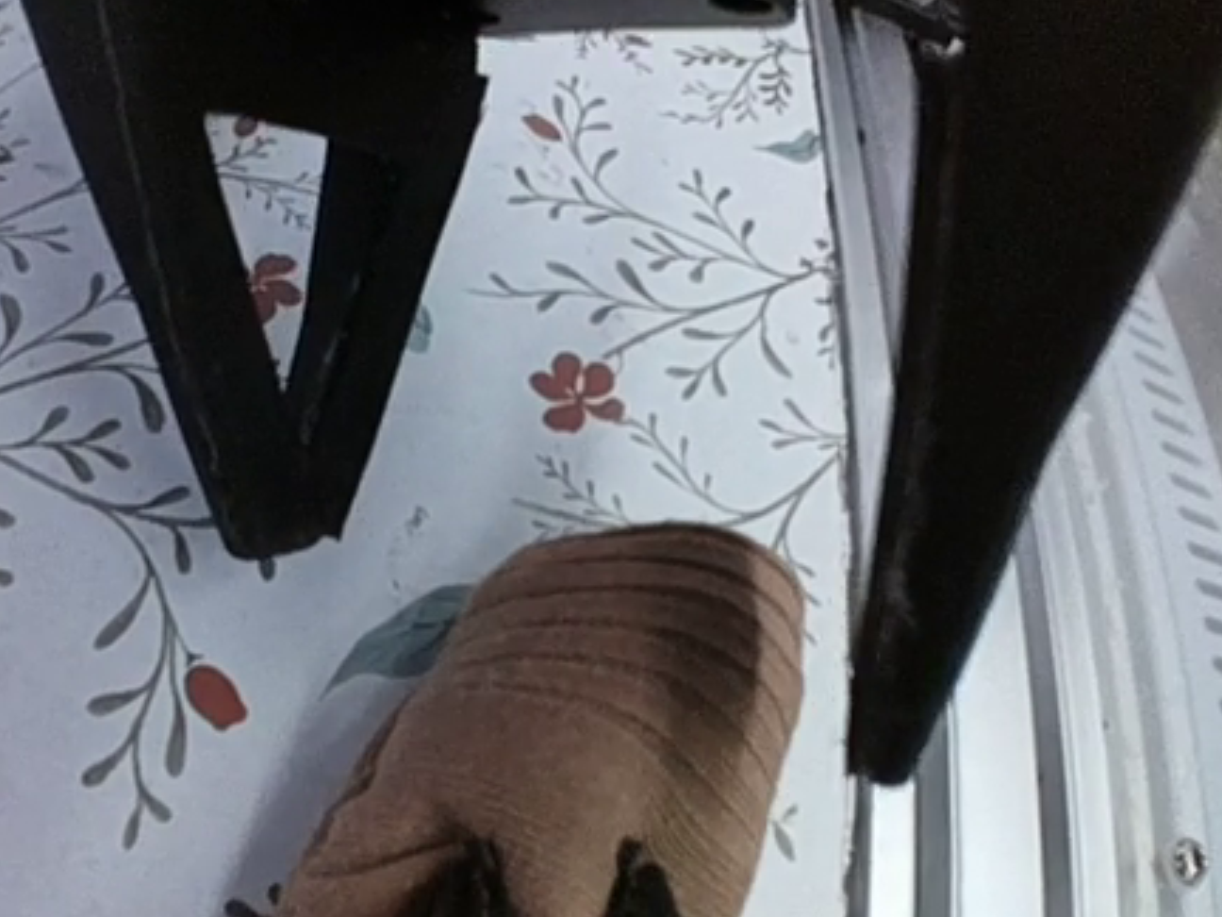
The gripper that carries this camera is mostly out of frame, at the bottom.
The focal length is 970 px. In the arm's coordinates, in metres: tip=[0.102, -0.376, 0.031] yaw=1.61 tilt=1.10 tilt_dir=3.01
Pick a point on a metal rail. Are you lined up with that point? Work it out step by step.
Metal rail: pixel (1073, 856)
Going straight down, the gripper lands at: (557, 904)
Gap right in the image ≈ 0.111 m
Gap up in the image ≈ 0.008 m
Image right, in the arm's axes = (cos(yaw), sin(yaw)) = (cos(1.61), sin(1.61)) = (-0.039, 0.999)
Image up, in the arm's axes = (-sin(yaw), cos(yaw)) = (-0.999, -0.039)
Move = gap right × image right + gap up × image up = 0.111 × (-0.039, 0.999) + 0.008 × (-0.999, -0.039) = (-0.012, 0.111) m
Goal = tip + move = (0.102, -0.376) + (-0.012, 0.111) = (0.090, -0.265) m
Length of the move = √((-0.012)² + 0.111²) = 0.112 m
Lined up (within 0.02 m)? 0.112 ≥ 0.02, so no
